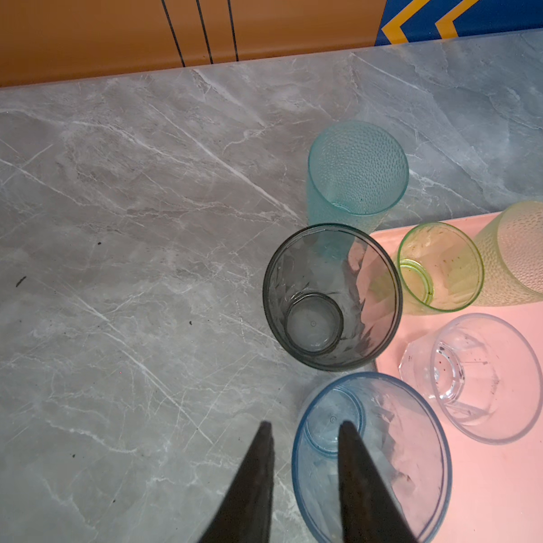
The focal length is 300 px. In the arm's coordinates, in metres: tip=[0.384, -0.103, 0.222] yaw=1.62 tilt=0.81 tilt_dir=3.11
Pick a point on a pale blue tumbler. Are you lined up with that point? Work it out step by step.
Pale blue tumbler: pixel (359, 164)
Where the gripper would land if it went straight down: (298, 415)
Gap right in the image ≈ 0.047 m
Gap up in the image ≈ 0.164 m
Image right, in the arm's axes = (cos(yaw), sin(yaw)) = (cos(1.62), sin(1.62)) = (-0.049, 0.999)
Image up, in the arm's axes = (-sin(yaw), cos(yaw)) = (-0.999, -0.049)
Move = gap right × image right + gap up × image up = 0.047 × (-0.049, 0.999) + 0.164 × (-0.999, -0.049) = (-0.166, 0.039) m
Target = tip + move = (0.384, -0.103) + (-0.166, 0.039) = (0.218, -0.064) m
Length of the move = √((-0.166)² + 0.039²) = 0.171 m
Lined up (within 0.02 m)? 0.171 ≥ 0.02, so no
